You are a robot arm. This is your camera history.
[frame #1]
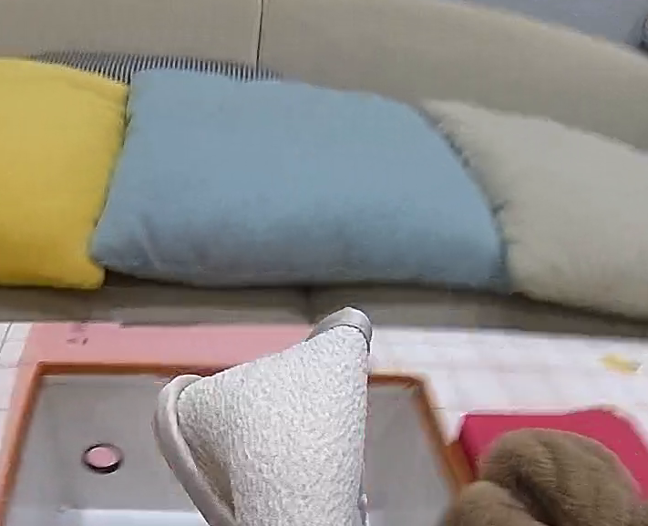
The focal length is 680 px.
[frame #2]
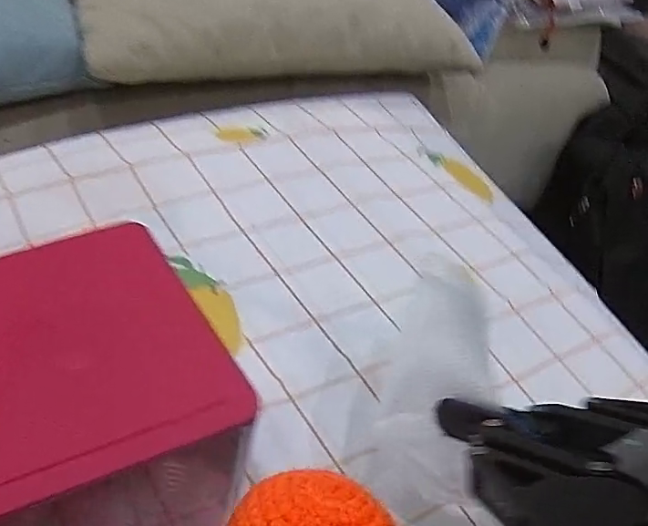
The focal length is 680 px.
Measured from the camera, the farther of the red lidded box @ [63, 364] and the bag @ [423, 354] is the bag.
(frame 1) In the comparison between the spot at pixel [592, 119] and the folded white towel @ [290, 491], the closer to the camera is the folded white towel @ [290, 491].
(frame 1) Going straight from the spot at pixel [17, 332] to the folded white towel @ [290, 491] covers 49.4 centimeters.
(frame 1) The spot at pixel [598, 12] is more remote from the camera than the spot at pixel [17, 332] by 96.0 centimeters.
